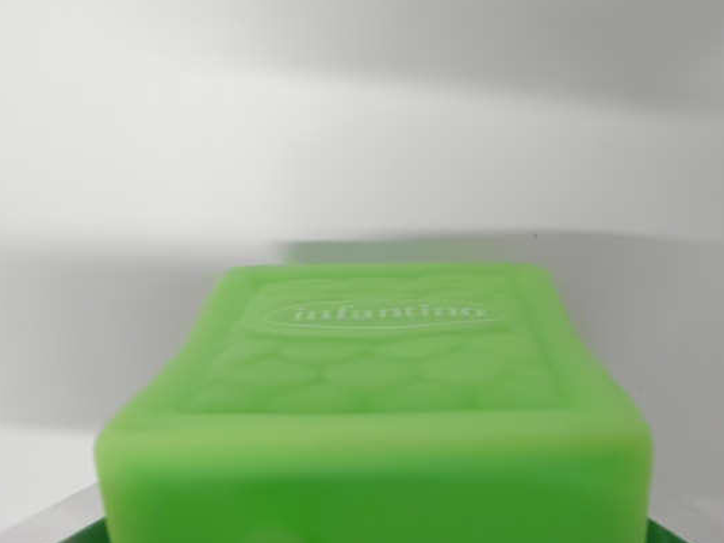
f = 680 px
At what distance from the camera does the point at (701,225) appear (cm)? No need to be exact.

The depth is 13 centimeters.

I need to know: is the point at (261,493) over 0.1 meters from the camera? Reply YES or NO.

NO

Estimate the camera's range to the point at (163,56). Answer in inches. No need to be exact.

Depth: 5 inches.

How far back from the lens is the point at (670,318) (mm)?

It's about 131 millimeters away.

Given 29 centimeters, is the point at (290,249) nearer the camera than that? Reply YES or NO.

YES

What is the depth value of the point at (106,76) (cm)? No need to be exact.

It's 12 centimeters away.

